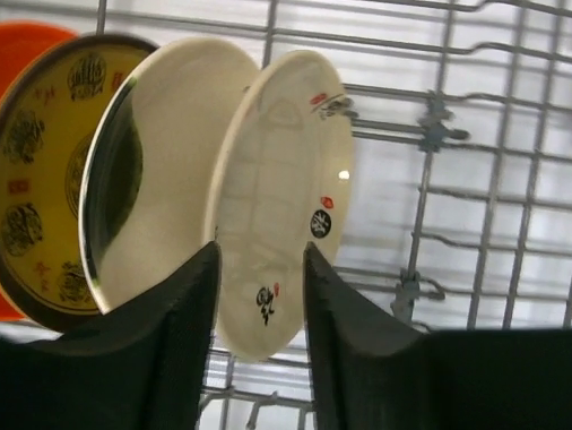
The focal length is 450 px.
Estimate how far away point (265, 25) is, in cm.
30.2
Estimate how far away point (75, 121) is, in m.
0.209
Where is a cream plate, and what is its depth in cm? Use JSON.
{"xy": [285, 157], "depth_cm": 23.5}
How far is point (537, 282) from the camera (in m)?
0.317
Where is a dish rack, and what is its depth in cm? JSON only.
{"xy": [436, 129], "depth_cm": 28.2}
